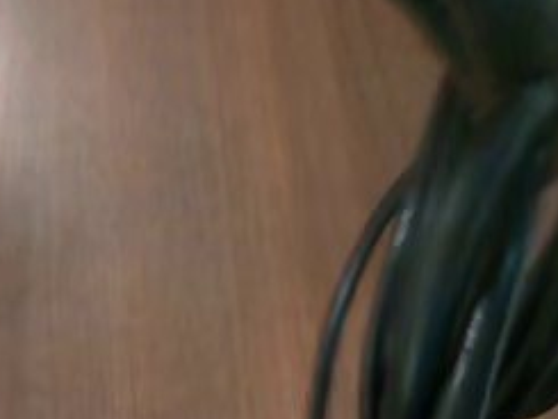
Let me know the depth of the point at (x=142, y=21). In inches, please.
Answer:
22.1
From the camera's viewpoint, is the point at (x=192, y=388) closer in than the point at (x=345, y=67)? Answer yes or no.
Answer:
yes
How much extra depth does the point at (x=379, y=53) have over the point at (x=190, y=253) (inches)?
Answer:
4.6
